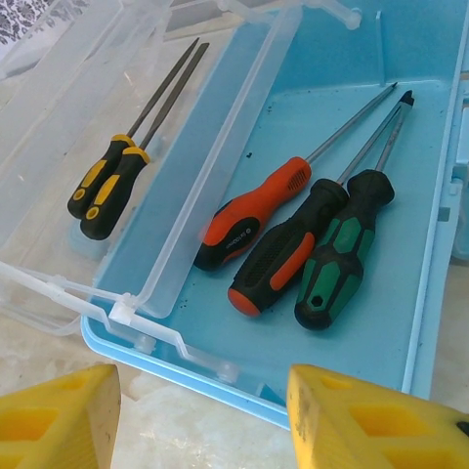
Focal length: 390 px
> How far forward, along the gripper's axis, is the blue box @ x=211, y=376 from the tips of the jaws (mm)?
47 mm or so.
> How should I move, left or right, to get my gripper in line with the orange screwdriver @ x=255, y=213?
I'm going with right.
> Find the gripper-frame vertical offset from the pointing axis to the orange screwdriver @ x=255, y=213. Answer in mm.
It's 20 mm down in the gripper's frame.
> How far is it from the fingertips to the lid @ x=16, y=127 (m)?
That's about 0.21 m.
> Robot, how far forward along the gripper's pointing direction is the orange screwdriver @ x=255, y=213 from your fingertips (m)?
0.16 m more.
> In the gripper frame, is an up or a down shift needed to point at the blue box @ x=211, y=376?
The gripper should go down.
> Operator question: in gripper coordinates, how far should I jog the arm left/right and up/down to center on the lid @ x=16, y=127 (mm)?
You'd move 112 mm left and 32 mm up.
